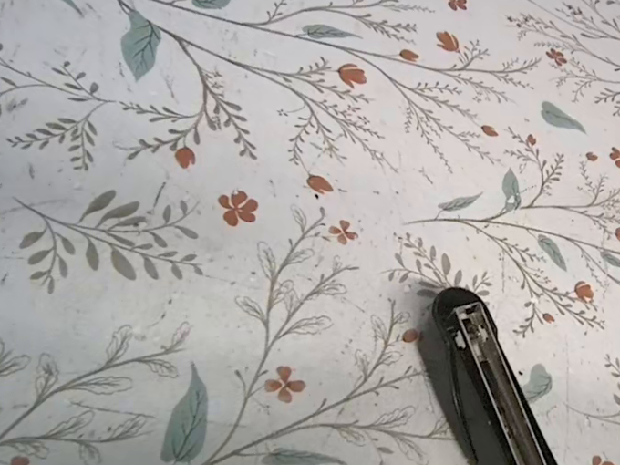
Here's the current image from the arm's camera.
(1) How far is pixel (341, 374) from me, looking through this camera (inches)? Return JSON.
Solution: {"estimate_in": 10.2}
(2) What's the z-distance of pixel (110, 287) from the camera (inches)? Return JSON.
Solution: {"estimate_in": 10.5}
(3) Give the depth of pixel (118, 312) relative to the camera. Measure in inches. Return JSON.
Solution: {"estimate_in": 10.3}
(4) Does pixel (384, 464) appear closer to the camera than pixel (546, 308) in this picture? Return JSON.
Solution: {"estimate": true}
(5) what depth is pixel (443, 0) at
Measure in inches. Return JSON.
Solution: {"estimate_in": 15.9}
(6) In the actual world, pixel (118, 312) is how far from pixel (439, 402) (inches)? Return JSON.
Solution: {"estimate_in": 5.0}
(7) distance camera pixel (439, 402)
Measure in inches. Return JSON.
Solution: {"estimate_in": 10.1}
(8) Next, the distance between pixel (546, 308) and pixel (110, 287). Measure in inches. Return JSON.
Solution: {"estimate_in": 7.5}
